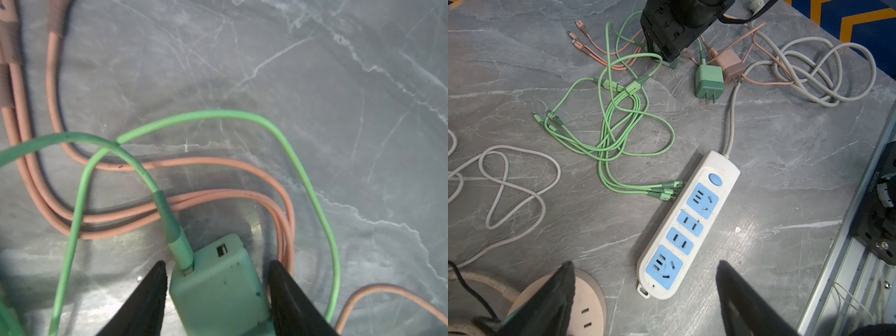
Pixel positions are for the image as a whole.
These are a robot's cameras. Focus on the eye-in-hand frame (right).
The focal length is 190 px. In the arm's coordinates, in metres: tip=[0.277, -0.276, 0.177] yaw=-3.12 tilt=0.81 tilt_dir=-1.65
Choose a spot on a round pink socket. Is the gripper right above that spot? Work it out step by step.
Round pink socket: at (588, 308)
Going straight down, the gripper lands at: (632, 249)
Offset right in the picture ≈ -0.048 m
Offset up in the picture ≈ -0.052 m
Picture right, in the arm's axes = (cos(yaw), sin(yaw)) = (cos(-3.12), sin(-3.12)) = (-1.000, -0.022)
Picture up, in the arm's axes = (-sin(yaw), cos(yaw)) = (0.022, -1.000)
Move = offset right × picture right + offset up × picture up = -0.048 × (-1.000, -0.022) + (-0.052) × (0.022, -1.000) = (0.047, 0.053) m
Target = tip + move = (0.277, -0.276) + (0.047, 0.053) = (0.324, -0.223) m
Distance to move = √(0.047² + 0.053²) = 0.071 m
Lined up (within 0.02 m)? 0.071 ≥ 0.02, so no
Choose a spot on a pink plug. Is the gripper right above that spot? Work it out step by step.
Pink plug: at (729, 65)
Going straight down, the gripper lands at: (632, 249)
Offset right in the picture ≈ 0.160 m
Offset up in the picture ≈ 0.270 m
Picture right, in the arm's axes = (cos(yaw), sin(yaw)) = (cos(-3.12), sin(-3.12)) = (-1.000, -0.022)
Picture up, in the arm's axes = (-sin(yaw), cos(yaw)) = (0.022, -1.000)
Move = offset right × picture right + offset up × picture up = 0.160 × (-1.000, -0.022) + 0.270 × (0.022, -1.000) = (-0.154, -0.274) m
Target = tip + move = (0.277, -0.276) + (-0.154, -0.274) = (0.123, -0.550) m
Distance to move = √((-0.154)² + (-0.274)²) = 0.314 m
Lined up (within 0.02 m)? 0.314 ≥ 0.02, so no
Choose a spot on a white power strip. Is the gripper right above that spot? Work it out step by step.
White power strip: at (689, 224)
Going straight down, the gripper lands at: (632, 249)
Offset right in the picture ≈ 0.070 m
Offset up in the picture ≈ 0.029 m
Picture right, in the arm's axes = (cos(yaw), sin(yaw)) = (cos(-3.12), sin(-3.12)) = (-1.000, -0.022)
Picture up, in the arm's axes = (-sin(yaw), cos(yaw)) = (0.022, -1.000)
Move = offset right × picture right + offset up × picture up = 0.070 × (-1.000, -0.022) + 0.029 × (0.022, -1.000) = (-0.069, -0.031) m
Target = tip + move = (0.277, -0.276) + (-0.069, -0.031) = (0.208, -0.307) m
Distance to move = √((-0.069)² + (-0.031)²) = 0.076 m
Lined up (within 0.02 m)? 0.076 ≥ 0.02, so no
